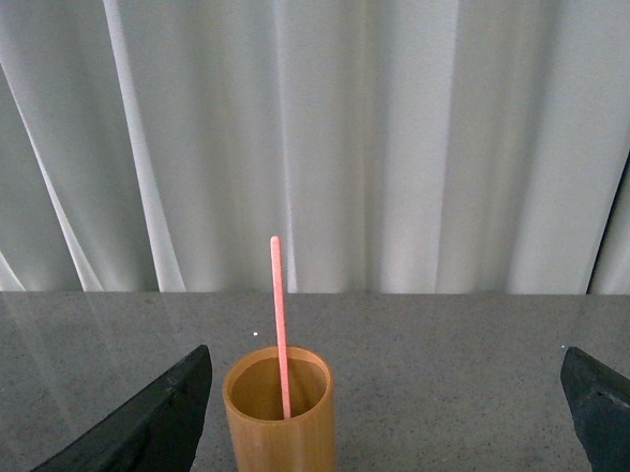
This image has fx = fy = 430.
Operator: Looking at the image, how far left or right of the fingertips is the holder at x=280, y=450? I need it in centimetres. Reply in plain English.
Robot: Estimate: 5.2 cm to the left.
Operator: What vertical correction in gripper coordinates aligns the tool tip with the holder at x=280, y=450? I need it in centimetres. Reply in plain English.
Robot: For the arm to point straight at the holder at x=280, y=450, its up/down shift in gripper coordinates is 18.9 cm down.
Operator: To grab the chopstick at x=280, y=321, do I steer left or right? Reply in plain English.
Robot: Should be left.
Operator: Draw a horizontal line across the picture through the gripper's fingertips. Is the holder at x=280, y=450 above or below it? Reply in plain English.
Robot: The holder at x=280, y=450 appears below the gripper's fingertips in the picture.
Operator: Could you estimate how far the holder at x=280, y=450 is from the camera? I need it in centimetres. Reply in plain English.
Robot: Maybe 29.3 cm.
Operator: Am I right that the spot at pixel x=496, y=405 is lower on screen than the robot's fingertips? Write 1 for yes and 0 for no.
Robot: 1.
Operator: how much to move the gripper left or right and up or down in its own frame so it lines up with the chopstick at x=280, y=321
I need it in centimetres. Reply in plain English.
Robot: The gripper should go 5.9 cm to the left and 14.2 cm down.
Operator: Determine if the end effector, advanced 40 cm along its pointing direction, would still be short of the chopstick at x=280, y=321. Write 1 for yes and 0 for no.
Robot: 0
